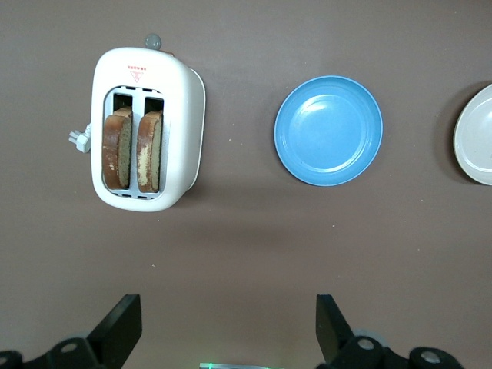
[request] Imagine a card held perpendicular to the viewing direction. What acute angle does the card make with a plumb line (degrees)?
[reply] 78°
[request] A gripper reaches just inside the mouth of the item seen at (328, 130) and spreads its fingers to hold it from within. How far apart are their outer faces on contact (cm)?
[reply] 18.5 centimetres
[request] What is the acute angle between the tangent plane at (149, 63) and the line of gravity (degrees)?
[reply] 83°
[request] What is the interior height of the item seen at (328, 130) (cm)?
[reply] 1.4 centimetres
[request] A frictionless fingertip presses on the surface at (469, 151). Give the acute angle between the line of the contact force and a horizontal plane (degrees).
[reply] 87°
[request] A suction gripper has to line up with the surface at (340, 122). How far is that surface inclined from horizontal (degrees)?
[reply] 1°
